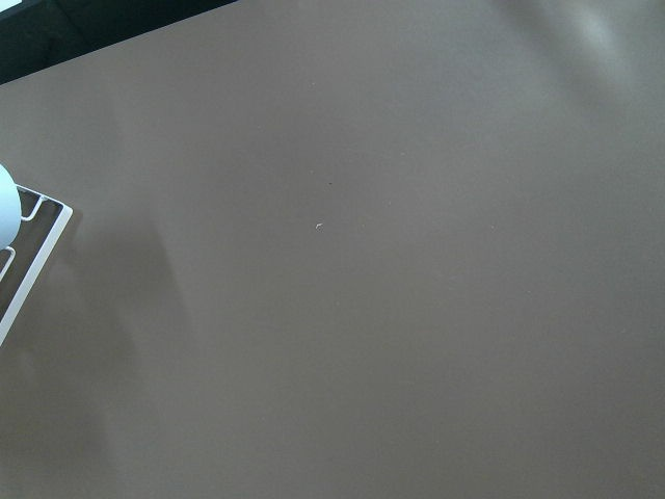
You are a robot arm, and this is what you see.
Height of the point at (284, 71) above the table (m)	0.00
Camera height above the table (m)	0.44
